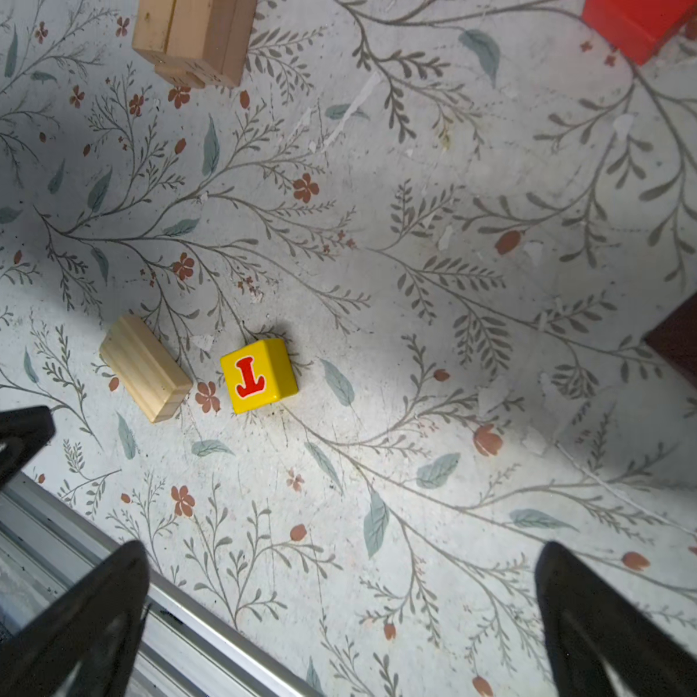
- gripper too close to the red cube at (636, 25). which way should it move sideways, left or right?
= left
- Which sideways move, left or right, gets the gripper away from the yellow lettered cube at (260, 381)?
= right
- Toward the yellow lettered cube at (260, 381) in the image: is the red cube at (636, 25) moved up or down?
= down
